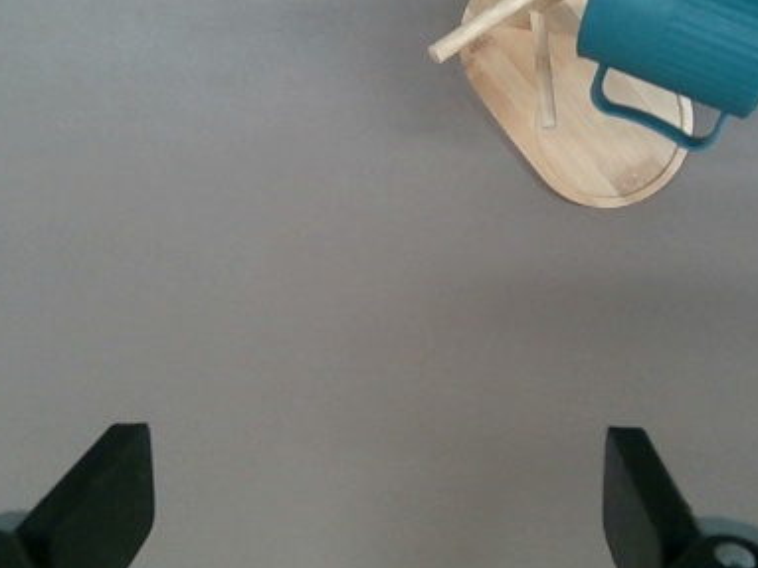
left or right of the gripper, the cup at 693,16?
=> Right.
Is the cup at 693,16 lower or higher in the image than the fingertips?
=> Higher.
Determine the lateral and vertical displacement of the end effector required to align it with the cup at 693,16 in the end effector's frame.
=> Right 13.6 centimeters, then up 12.3 centimeters.
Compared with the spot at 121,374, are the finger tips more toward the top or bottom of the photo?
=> Bottom.
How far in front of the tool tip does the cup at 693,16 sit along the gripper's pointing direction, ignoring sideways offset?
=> 20.9 centimeters.
